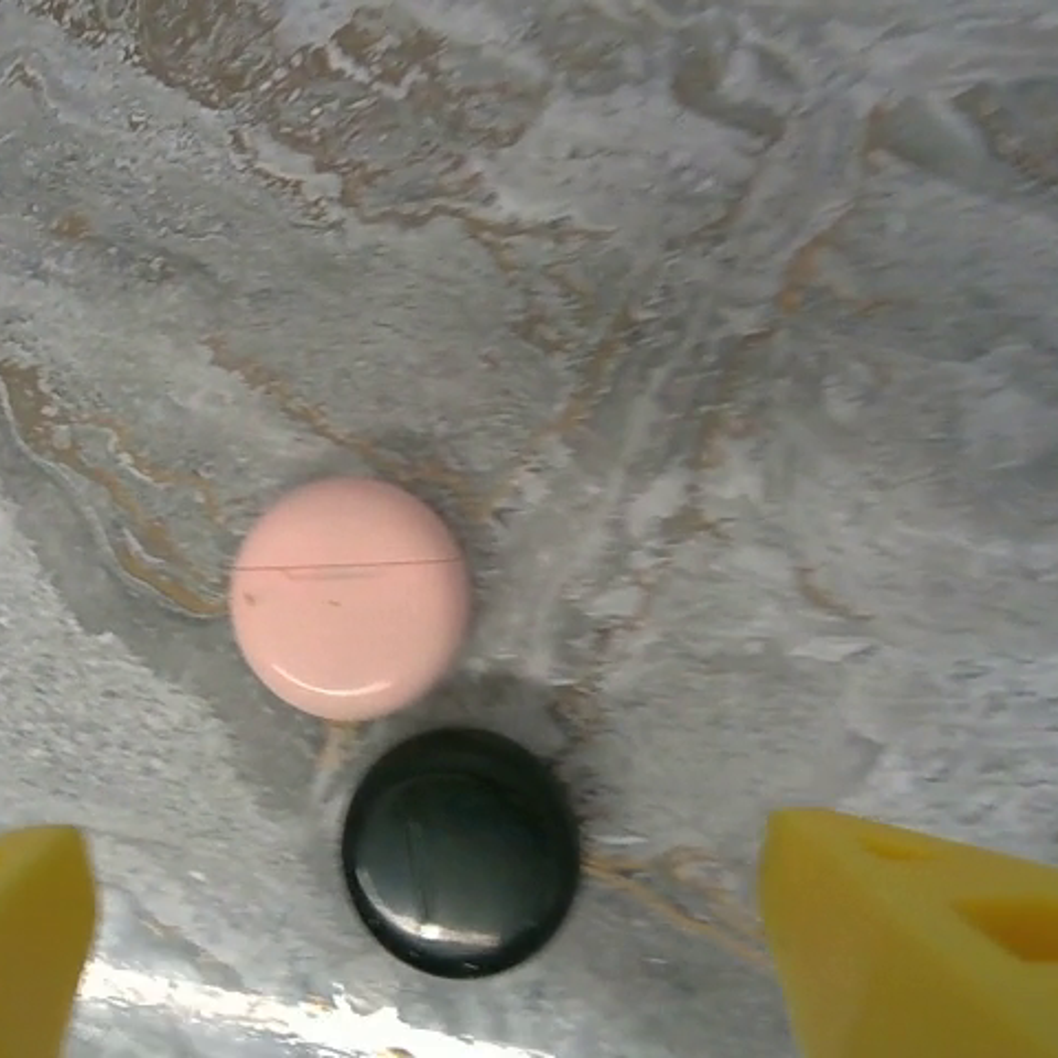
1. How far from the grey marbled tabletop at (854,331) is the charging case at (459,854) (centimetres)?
My estimate is 13.1cm.
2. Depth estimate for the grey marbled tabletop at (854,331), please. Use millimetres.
Maybe 174mm.
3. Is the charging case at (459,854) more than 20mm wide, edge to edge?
yes
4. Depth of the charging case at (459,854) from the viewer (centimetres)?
16.7cm or so.
